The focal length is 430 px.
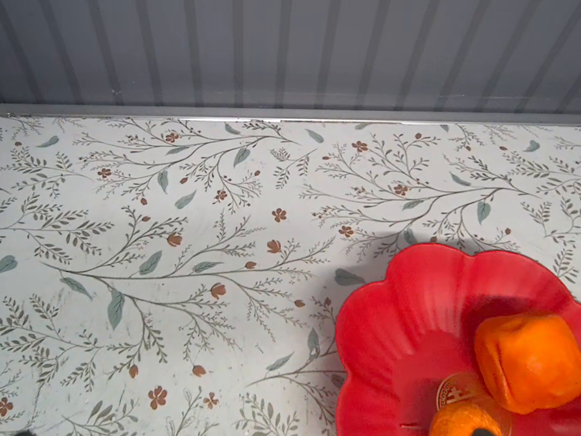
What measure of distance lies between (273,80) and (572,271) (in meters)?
0.396

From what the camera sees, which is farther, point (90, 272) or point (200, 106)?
point (200, 106)

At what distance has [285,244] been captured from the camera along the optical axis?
0.453 meters

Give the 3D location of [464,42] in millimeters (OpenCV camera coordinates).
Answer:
(212, -203, 549)

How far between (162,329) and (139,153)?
8.56 inches

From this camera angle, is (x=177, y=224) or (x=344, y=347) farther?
(x=177, y=224)

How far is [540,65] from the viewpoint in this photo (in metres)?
0.580

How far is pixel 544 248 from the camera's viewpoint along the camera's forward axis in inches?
18.88

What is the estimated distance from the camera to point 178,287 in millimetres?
413

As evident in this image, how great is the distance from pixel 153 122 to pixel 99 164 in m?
0.089

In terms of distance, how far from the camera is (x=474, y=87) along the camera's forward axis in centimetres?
60.3

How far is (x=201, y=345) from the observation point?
38.3 centimetres

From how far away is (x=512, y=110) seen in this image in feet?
2.076

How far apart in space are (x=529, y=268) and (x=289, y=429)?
250 millimetres

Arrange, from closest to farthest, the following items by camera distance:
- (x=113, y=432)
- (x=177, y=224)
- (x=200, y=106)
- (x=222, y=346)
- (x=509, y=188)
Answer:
(x=113, y=432)
(x=222, y=346)
(x=177, y=224)
(x=509, y=188)
(x=200, y=106)

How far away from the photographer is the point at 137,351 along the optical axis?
0.374 meters

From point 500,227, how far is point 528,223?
0.032 meters

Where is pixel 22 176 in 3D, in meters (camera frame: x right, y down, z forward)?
(-0.315, -0.045, 0.472)

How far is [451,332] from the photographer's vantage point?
41.1cm

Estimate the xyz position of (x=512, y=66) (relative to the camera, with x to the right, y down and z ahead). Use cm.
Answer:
(28.2, -18.3, 58.0)

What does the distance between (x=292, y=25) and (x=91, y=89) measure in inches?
11.28

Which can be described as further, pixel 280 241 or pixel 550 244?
pixel 550 244

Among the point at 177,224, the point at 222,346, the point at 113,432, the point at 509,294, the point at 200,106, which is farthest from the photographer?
the point at 200,106
